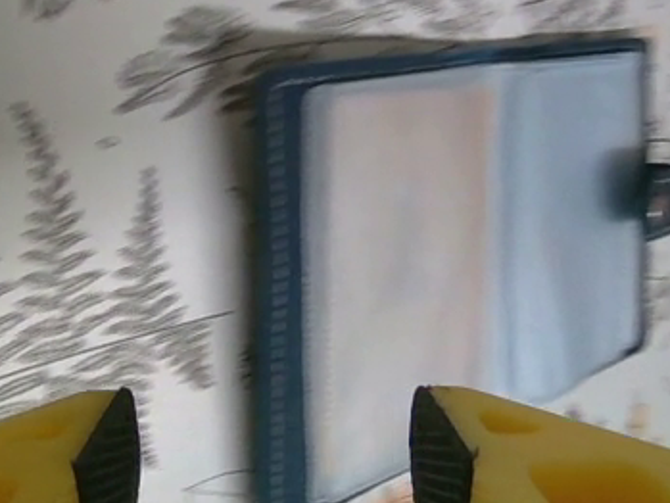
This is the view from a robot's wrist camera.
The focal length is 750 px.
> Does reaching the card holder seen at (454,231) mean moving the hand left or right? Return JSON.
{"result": "right"}
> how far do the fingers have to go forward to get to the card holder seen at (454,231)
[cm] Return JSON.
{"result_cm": 8.7}
